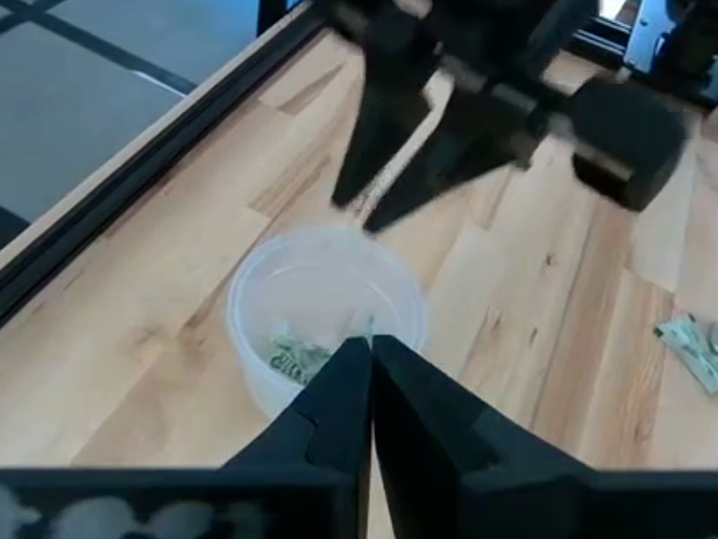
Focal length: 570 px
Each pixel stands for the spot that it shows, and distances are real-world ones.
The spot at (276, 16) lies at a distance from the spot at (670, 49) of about 17 inches.
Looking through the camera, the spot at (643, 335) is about 17 inches away.
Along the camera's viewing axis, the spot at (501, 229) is 19 inches out.
